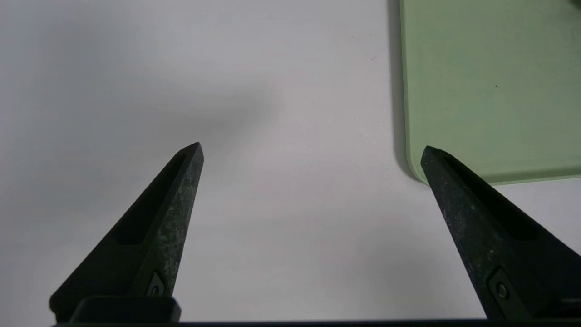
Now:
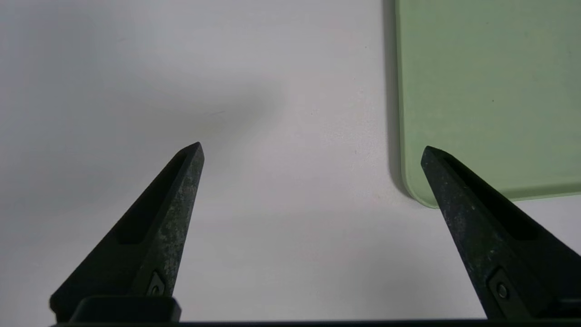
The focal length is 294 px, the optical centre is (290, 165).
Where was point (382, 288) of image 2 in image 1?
[389, 269]
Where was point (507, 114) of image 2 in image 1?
[510, 98]
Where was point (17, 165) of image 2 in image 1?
[44, 146]
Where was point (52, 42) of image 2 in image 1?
[77, 32]
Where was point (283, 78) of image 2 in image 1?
[292, 64]
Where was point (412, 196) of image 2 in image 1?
[417, 178]
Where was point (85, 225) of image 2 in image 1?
[105, 204]
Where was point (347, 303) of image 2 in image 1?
[354, 283]
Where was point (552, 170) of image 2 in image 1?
[556, 154]
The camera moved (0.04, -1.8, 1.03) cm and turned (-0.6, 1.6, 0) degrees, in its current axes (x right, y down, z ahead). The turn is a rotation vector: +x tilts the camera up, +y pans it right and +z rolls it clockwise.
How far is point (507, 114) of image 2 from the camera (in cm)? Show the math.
In image 1: (510, 98)
Lens distortion: small
With the camera's turn undone = (510, 98) rotated by (0.6, -1.6, 0) degrees = (498, 96)
Parallax in y = 96 - 114 = -18 px
Pixels from centre = 96 - 165 = -69 px
Depth = (focal length × move down - pixels from centre × move ahead) / parallax = (294 × (-1.8) - (-69) × 1.03) / (-18) = (-529.2 - (-71.07)) / (-18) = -458.13 / (-18) = 25.5 cm
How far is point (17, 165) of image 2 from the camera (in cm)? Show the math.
In image 1: (44, 146)
Lens distortion: small
With the camera's turn undone = (44, 146) rotated by (0.6, -1.6, 0) degrees = (30, 142)
Parallax in y = 142 - 165 = -23 px
Pixels from centre = 142 - 165 = -23 px
Depth = (focal length × move down - pixels from centre × move ahead) / parallax = (294 × (-1.8) - (-23) × 1.03) / (-23) = (-529.2 - (-23.69)) / (-23) = -505.51 / (-23) = 22.0 cm
